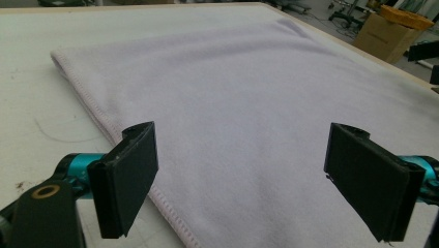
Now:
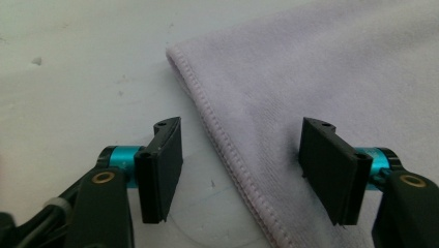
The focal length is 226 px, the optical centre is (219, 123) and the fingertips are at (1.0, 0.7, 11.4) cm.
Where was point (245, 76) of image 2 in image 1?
[105, 68]
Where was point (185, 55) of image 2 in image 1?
[65, 56]
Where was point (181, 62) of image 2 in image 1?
[61, 59]
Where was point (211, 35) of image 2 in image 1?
[83, 47]
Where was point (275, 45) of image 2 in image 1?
[127, 55]
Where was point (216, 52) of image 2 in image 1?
[87, 55]
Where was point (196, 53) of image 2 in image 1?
[72, 55]
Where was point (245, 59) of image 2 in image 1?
[106, 60]
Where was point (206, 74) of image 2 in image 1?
[79, 67]
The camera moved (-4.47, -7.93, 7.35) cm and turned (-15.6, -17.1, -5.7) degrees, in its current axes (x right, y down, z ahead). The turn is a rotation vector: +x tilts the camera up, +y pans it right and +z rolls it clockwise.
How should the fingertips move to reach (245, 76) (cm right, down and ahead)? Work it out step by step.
Same point in image 1: (105, 68)
Lens distortion: small
Without the rotation = (105, 68) rotated by (15.6, 17.1, 5.7) degrees = (182, -3)
Shift in y = -3 − 76 = -79 px
Pixels from centre = -3 − 123 = -126 px
Depth = (focal length × move down − pixels from centre × move ahead) ÷ shift = (226 × (-7.93) − (-126) × 7.35) ÷ (-79) = (-1792.18 − (-926.1)) ÷ (-79) = -866.08 ÷ (-79) = 11.0 cm
Right of the camera = (x − centre x) × depth ÷ focal length = (245 − 219) × 11.0 ÷ 226 = 1.3 cm
Down from the camera = (y − centre y) × depth ÷ focal length = (76 − 123) × 11.0 ÷ 226 = -2.3 cm
Offset = (right, down, depth) − fingertips = (1.3, -2.3, 11.0) − (1.0, 0.7, 11.4) = (0.3, -3.0, -0.4) cm
Between the fingers? no
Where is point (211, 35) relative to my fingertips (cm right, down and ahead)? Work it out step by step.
Same point in image 1: (83, 47)
Lens distortion: small
Without the rotation = (83, 47) rotated by (15.6, 17.1, 5.7) degrees = (162, -26)
Shift in y = -26 − 35 = -61 px
Pixels from centre = -26 − 123 = -149 px
Depth = (focal length × move down − pixels from centre × move ahead) ÷ shift = (226 × (-7.93) − (-149) × 7.35) ÷ (-61) = (-1792.18 − (-1095.15)) ÷ (-61) = -697.03 ÷ (-61) = 11.4 cm
Right of the camera = (x − centre x) × depth ÷ focal length = (211 − 219) × 11.4 ÷ 226 = -0.4 cm
Down from the camera = (y − centre y) × depth ÷ focal length = (35 − 123) × 11.4 ÷ 226 = -4.4 cm
Offset = (right, down, depth) − fingertips = (-0.4, -4.4, 11.4) − (1.0, 0.7, 11.4) = (-1.4, -5.1, 0.0) cm
Between the fingers? no
